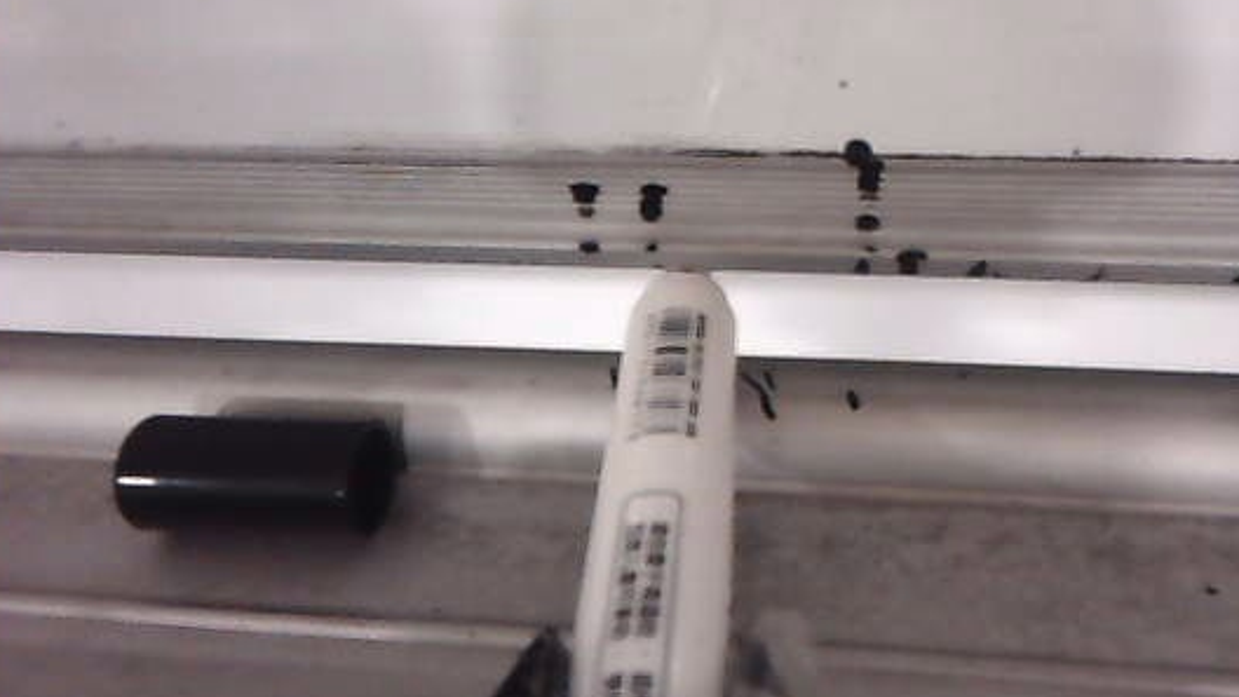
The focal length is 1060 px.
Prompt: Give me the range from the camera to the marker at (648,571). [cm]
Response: Approx. 9.8 cm.

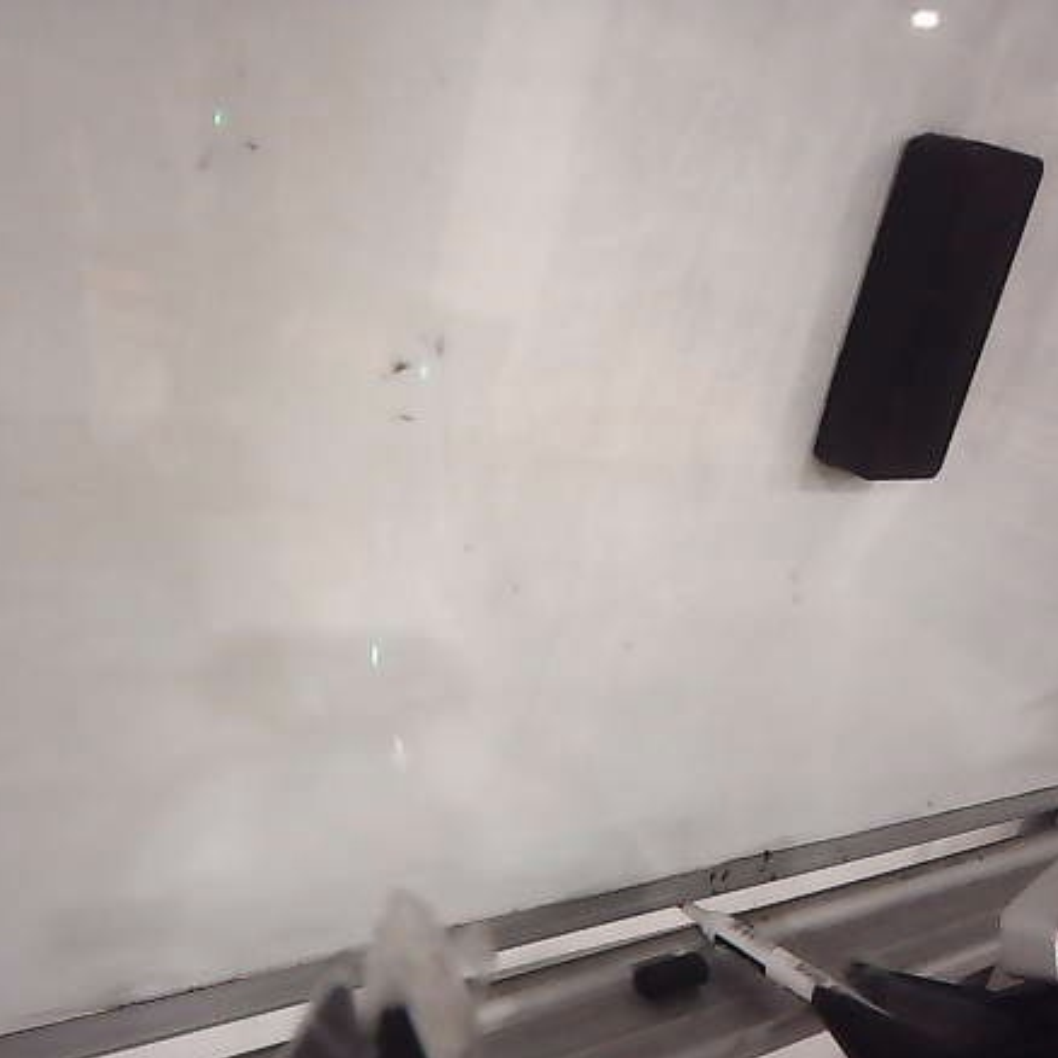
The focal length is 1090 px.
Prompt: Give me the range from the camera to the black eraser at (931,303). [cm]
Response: Approx. 40.5 cm.

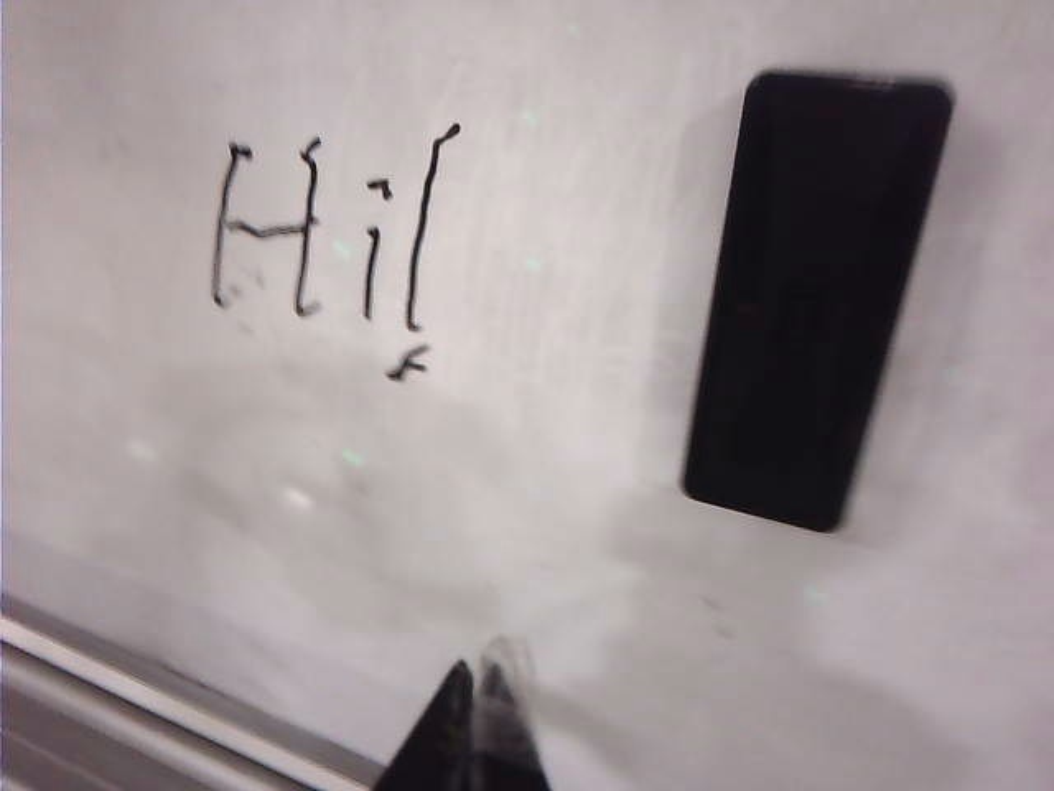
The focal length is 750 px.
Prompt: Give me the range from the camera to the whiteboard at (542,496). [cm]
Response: Approx. 28.7 cm.

